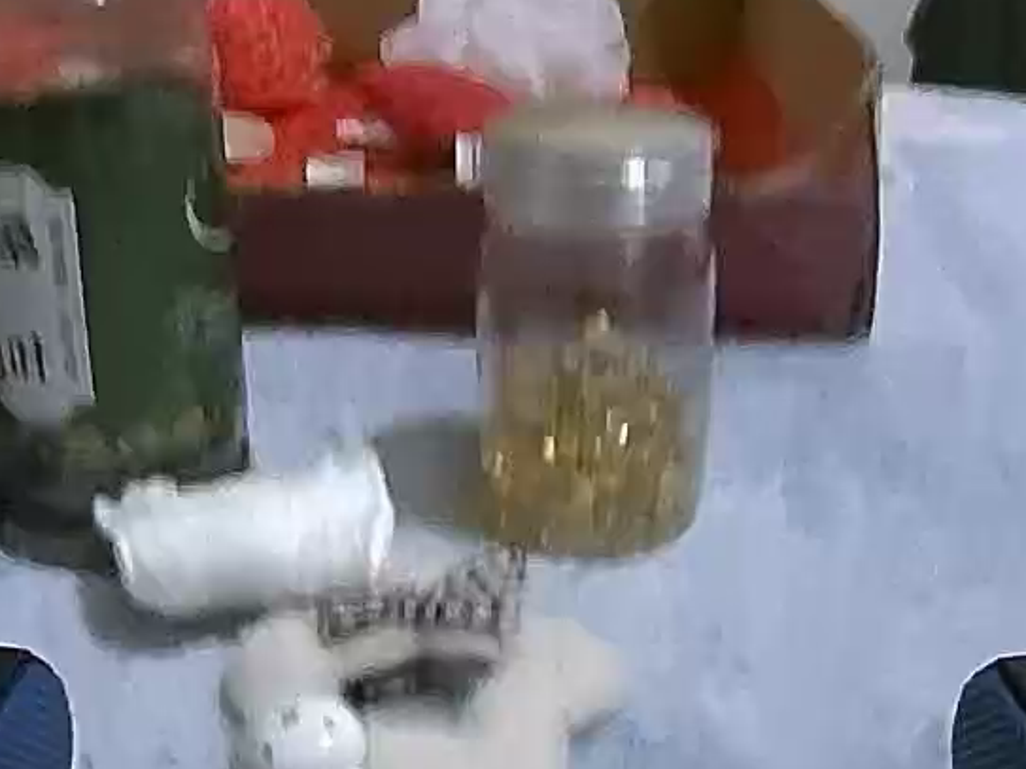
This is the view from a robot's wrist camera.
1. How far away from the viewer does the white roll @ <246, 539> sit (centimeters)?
18.5
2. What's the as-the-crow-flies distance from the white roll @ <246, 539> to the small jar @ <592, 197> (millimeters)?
79
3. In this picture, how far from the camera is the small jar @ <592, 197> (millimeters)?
187
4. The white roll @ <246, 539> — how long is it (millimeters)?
47
